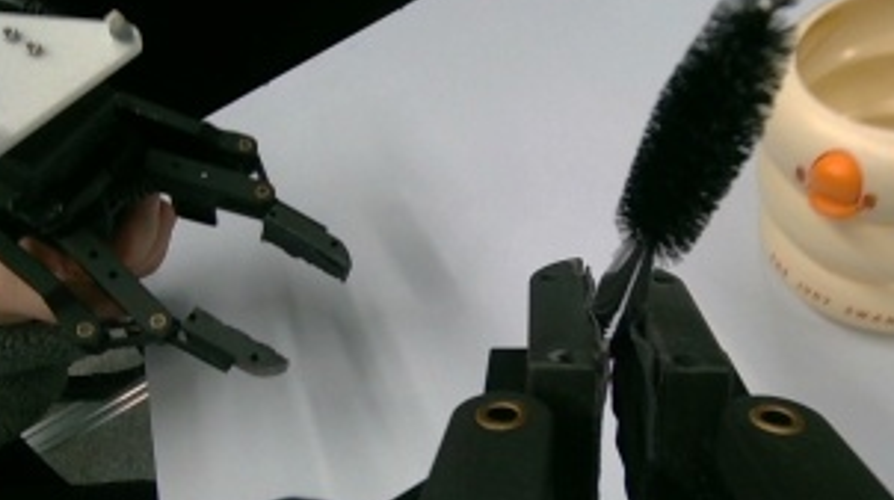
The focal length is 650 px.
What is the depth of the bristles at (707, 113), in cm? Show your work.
Actual size: about 1.2 cm
Endpoints: (665, 92), (757, 139)
Size in pixels = sqrt((757 - 665)^2 + (139 - 92)^2) = 103 px
Distance from the camera = focal length * actual size / size in pixels = 650 * 1.2 / 103 = 7.6 cm
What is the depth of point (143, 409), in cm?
136.2
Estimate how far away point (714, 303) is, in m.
0.281
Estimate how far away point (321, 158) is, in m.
0.436
